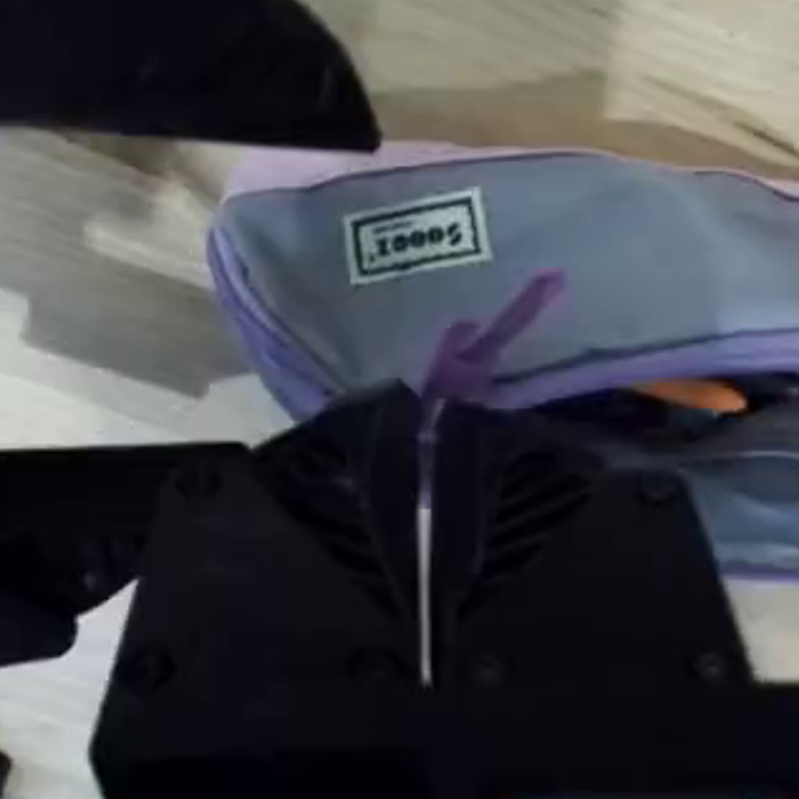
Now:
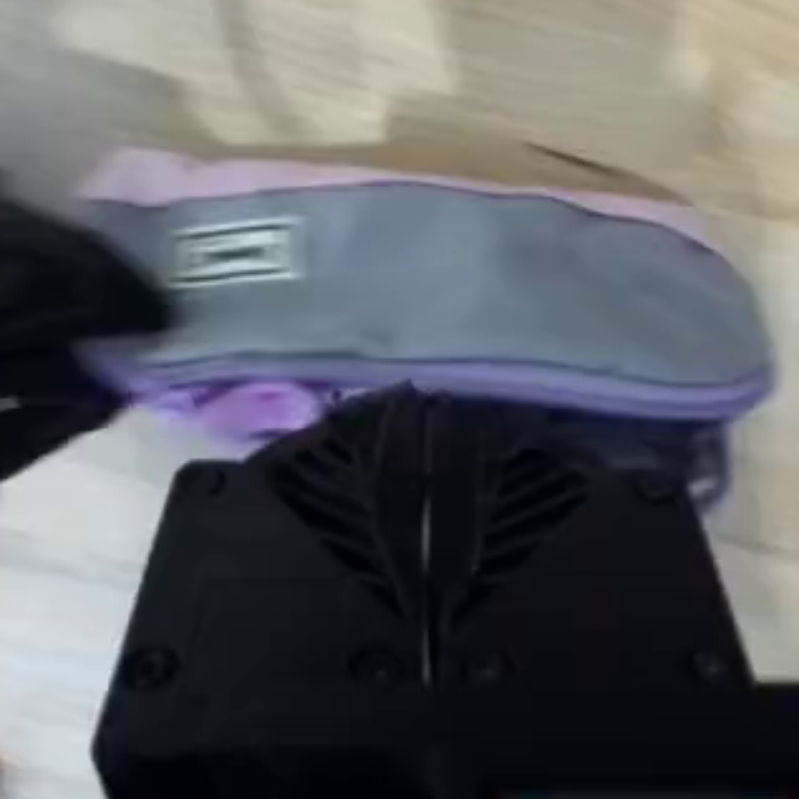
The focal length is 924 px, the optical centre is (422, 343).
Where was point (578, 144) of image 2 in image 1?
[784, 128]
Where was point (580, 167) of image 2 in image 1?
[781, 153]
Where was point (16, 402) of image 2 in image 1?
moved
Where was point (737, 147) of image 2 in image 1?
out of view
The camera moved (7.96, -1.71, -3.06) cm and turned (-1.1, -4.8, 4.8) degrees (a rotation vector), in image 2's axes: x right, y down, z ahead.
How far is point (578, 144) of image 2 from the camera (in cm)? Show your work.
Same point in image 1: (784, 128)
Lens distortion: small
With the camera's turn undone = (784, 128) rotated by (1.1, 4.8, -4.8) degrees = (857, 67)
Parallax in x = 857 − 578 = 279 px
Pixels from centre = 857 − 422 = 435 px
Depth = (focal length × move right − pixels from centre × move ahead) ÷ parallax = (924 × 7.96 − 435 × (-3.06)) ÷ 279 = (7355.04 − (-1331.1)) ÷ 279 = 8686.14 ÷ 279 = 31.1 cm
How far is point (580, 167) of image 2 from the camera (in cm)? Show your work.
Same point in image 1: (781, 153)
Lens distortion: small
With the camera's turn undone = (781, 153) rotated by (1.1, 4.8, -4.8) degrees = (856, 93)
Parallax in x = 856 − 580 = 276 px
Pixels from centre = 856 − 422 = 434 px
Depth = (focal length × move right − pixels from centre × move ahead) ÷ parallax = (924 × 7.96 − 434 × (-3.06)) ÷ 276 = (7355.04 − (-1328.04)) ÷ 276 = 8683.08 ÷ 276 = 31.5 cm
